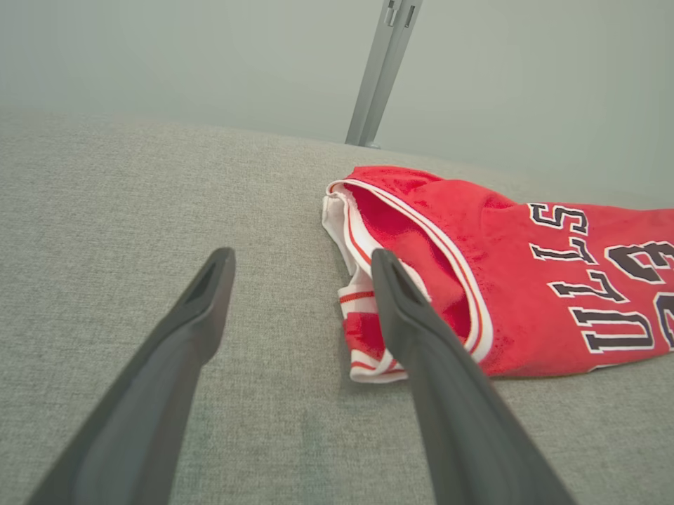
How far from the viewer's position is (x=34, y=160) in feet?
0.784

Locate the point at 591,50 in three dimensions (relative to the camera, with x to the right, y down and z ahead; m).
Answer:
(0.509, -0.405, 0.721)

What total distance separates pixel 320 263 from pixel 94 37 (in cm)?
63.2

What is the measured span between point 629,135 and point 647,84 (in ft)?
0.396

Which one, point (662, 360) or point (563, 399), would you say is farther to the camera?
point (662, 360)

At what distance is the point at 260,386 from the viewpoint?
161 millimetres

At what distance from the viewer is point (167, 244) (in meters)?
0.207

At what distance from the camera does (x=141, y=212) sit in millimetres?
222

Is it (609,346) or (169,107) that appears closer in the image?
(609,346)

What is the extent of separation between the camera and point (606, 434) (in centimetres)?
19.8

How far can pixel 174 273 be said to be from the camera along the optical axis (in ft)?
0.629

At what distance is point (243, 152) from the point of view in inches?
12.85

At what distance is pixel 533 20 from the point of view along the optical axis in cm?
66.3

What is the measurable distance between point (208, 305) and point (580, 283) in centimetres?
25.7

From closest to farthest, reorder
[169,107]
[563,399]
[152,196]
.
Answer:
1. [563,399]
2. [152,196]
3. [169,107]

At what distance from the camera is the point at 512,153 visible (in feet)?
2.810

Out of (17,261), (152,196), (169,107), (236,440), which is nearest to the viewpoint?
(236,440)

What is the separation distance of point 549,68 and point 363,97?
15.15 inches

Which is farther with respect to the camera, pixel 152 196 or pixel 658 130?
pixel 658 130

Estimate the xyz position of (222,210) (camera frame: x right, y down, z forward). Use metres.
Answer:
(-0.085, -0.031, 0.246)

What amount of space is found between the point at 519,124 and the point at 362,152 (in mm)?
575

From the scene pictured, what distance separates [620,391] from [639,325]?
0.048 metres

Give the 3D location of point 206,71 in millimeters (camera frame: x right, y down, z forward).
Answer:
(-241, -338, 602)
